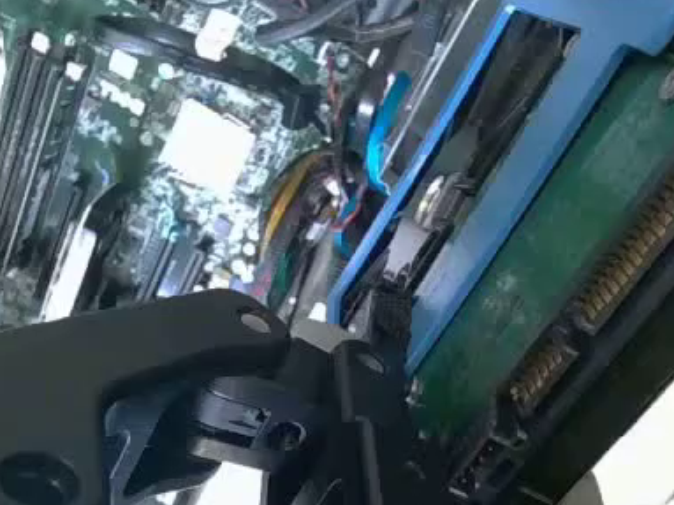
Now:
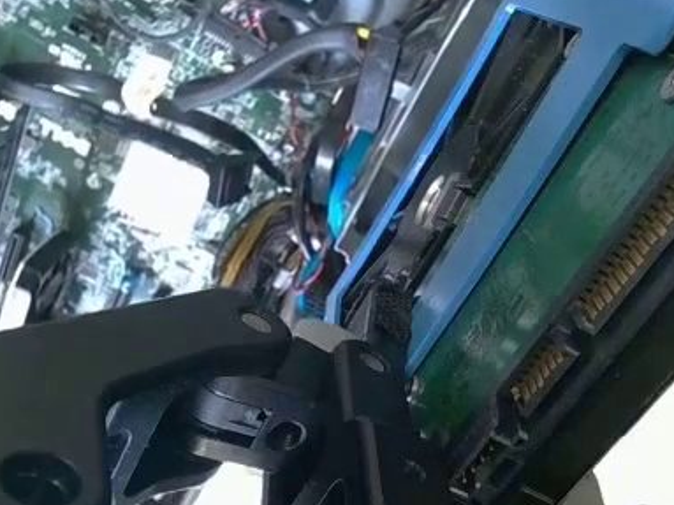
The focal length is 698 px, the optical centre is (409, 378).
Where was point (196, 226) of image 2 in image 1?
[238, 180]
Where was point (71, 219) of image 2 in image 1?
[125, 172]
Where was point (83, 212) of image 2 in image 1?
[136, 166]
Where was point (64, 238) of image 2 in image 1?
[119, 189]
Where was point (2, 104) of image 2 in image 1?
[70, 66]
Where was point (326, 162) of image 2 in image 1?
[367, 109]
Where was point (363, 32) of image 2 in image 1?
out of view
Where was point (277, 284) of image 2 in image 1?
[309, 236]
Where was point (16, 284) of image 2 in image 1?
[83, 225]
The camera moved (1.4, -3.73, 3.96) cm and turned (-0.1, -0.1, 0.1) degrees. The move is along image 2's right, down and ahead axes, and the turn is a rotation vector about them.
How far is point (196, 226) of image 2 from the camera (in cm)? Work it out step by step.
Same point in image 1: (238, 180)
Lens distortion: small
Corrected for the turn = (238, 180) rotated by (0.1, 0.1, -0.1) degrees = (239, 179)
Shift in y = 179 - 226 = -47 px
Pixels from centre = 179 - 378 = -199 px
Depth = (focal length * move down - pixels from centre * move ahead) / shift = (698 * (-3.73) - (-199) * 3.96) / (-47) = (-2603.54 - (-788.04)) / (-47) = -1815.5 / (-47) = 38.6 cm
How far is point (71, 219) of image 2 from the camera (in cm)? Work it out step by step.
Same point in image 1: (125, 172)
Lens distortion: small
Corrected for the turn = (125, 172) rotated by (0.1, 0.1, -0.1) degrees = (126, 171)
Shift in x = 126 - 71 = 55 px
Pixels from centre = 126 - 409 = -283 px
Depth = (focal length * move right - pixels from centre * move ahead) / shift = (698 * 1.4 - (-283) * 3.96) / 55 = (977.2 - (-1120.68)) / 55 = 2097.88 / 55 = 38.1 cm
